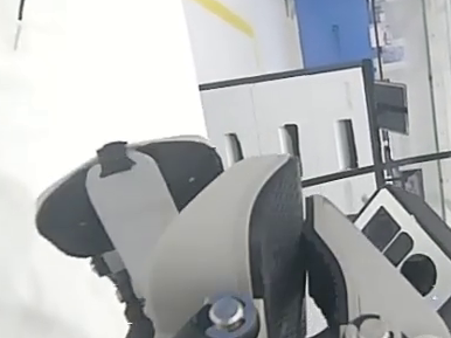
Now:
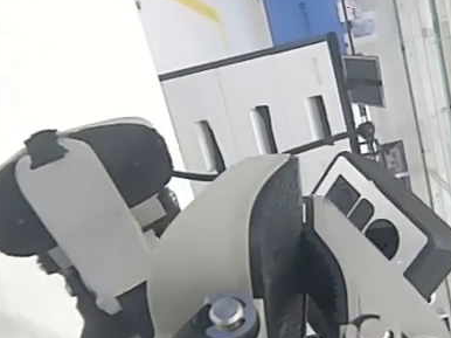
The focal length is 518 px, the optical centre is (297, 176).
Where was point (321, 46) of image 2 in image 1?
[355, 71]
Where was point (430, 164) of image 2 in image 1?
[447, 195]
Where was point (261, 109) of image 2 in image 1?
[289, 127]
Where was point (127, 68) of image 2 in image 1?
[176, 83]
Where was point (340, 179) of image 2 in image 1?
[381, 210]
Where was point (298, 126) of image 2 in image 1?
[325, 148]
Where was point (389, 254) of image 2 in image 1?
[423, 286]
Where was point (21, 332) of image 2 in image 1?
[56, 329]
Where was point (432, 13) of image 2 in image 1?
out of view
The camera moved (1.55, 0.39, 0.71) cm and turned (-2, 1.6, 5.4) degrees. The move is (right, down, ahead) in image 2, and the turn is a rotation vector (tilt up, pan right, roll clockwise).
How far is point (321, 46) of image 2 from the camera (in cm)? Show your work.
In image 1: (355, 71)
Lens distortion: small
Corrected for the turn = (355, 71) rotated by (2, -1.6, -5.4) degrees = (330, 48)
Disparity in x = 330 − 321 = 9 px, too small to triangulate
Depth ≈ 103.8 cm
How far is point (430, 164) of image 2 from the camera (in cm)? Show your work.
In image 1: (447, 195)
Lens distortion: small
Corrected for the turn = (447, 195) rotated by (2, -1.6, -5.4) degrees = (432, 163)
Disparity in x = 432 − 430 = 2 px, too small to triangulate
Depth ≈ 459.3 cm
